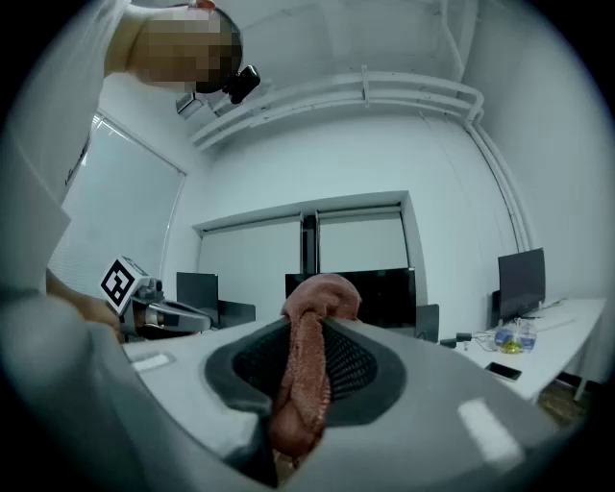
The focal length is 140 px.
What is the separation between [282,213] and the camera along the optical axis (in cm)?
126.8

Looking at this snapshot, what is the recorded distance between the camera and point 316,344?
0.319 ft

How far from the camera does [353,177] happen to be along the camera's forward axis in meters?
1.052

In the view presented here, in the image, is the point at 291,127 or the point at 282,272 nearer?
the point at 282,272

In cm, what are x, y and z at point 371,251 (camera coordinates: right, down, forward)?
(49.0, 5.8, 107.9)

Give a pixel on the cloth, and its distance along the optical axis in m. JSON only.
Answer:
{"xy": [308, 365], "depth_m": 0.092}

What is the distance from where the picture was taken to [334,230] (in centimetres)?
119.3

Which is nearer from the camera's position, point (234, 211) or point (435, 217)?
point (435, 217)

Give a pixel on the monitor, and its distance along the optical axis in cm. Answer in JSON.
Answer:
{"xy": [390, 287], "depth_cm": 57.9}

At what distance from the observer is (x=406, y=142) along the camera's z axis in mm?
1020

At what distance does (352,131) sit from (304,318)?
5.495 feet

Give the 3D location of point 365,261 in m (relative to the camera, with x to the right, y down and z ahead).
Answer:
(0.440, 0.139, 1.071)

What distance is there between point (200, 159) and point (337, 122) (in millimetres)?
1769

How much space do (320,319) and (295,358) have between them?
0.038m

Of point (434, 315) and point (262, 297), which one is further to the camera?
point (262, 297)

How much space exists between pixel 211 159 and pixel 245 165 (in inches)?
30.25

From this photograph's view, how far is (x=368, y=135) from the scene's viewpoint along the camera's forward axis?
3.742ft

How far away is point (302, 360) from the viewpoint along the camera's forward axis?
0.094 meters

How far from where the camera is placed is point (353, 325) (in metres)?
0.091
